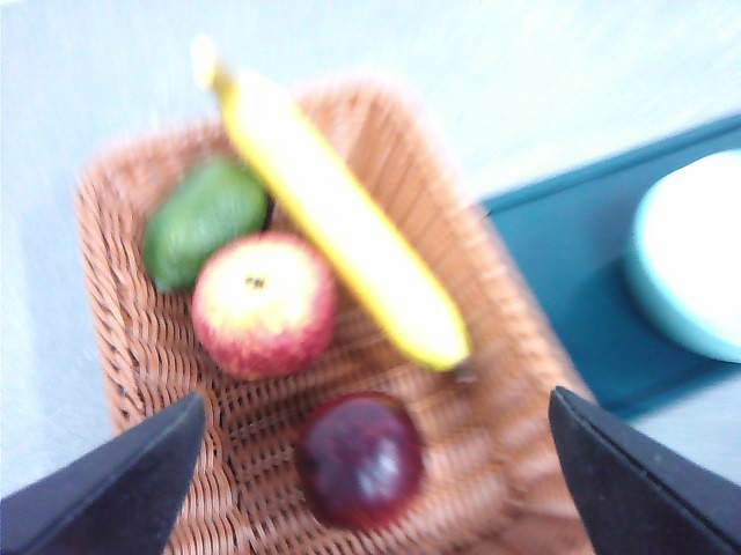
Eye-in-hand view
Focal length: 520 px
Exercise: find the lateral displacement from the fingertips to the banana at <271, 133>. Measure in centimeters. Left 5.9 cm.
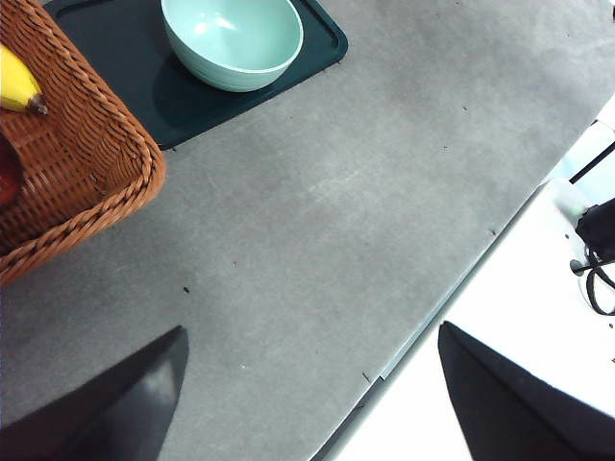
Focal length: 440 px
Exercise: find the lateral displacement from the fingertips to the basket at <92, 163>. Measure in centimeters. Left 16.4 cm.
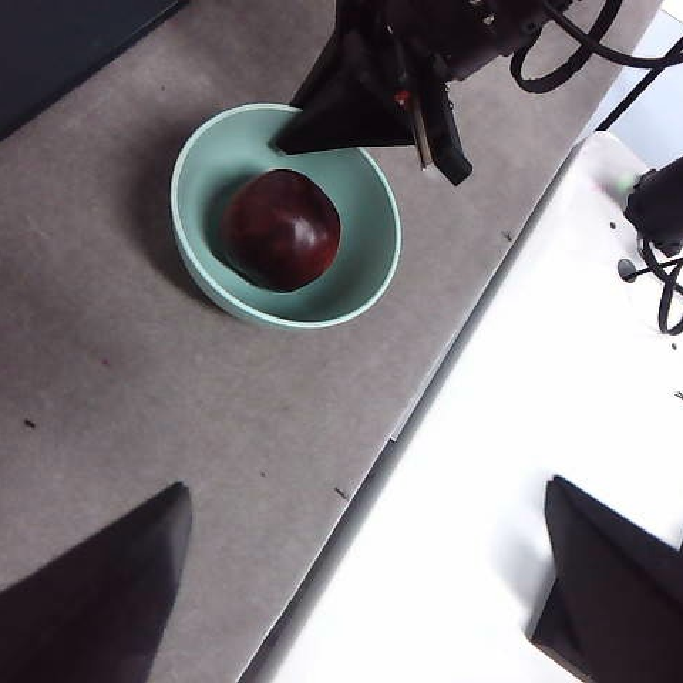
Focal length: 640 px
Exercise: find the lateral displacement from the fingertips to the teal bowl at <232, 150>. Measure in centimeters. Left 7.4 cm.
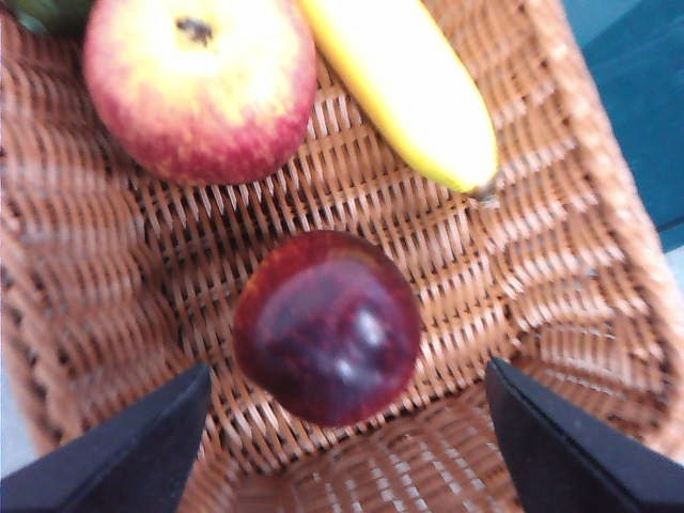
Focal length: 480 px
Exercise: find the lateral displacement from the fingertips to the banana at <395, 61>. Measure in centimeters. Right 1.5 cm.
